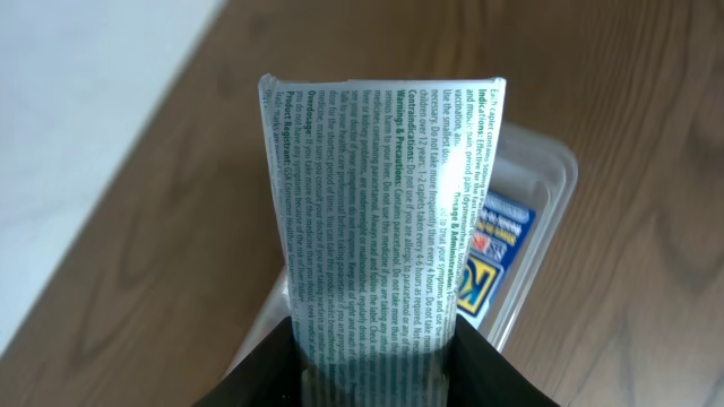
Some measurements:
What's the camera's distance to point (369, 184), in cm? 7.4 centimeters.
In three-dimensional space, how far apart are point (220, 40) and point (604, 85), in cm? 43.4 centimeters.
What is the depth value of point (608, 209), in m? 0.283 meters.
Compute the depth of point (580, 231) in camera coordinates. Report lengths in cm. 28.3 centimeters.
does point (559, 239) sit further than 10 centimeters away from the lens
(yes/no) Yes.
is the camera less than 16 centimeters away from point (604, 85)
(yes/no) No.
